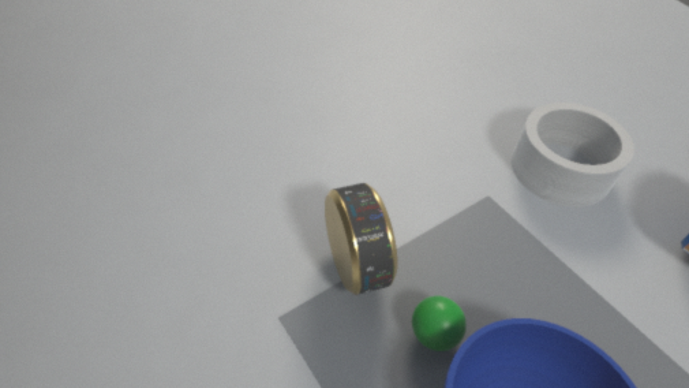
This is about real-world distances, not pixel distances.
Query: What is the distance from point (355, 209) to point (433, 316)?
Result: 3.7 inches
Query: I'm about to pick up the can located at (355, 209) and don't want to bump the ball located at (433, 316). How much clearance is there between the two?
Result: 1.0 inches
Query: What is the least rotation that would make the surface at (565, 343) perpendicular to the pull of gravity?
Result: 84 deg
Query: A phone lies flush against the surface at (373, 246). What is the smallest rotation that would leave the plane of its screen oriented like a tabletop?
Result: 43 deg
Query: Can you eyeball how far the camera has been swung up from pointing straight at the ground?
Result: 39 deg
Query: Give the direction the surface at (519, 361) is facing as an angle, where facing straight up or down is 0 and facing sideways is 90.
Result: 56 deg
